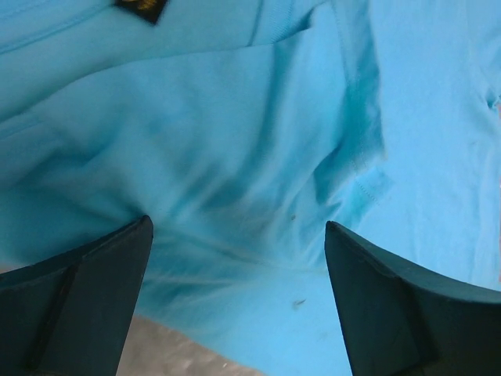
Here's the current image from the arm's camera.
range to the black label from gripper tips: 10.0 centimetres
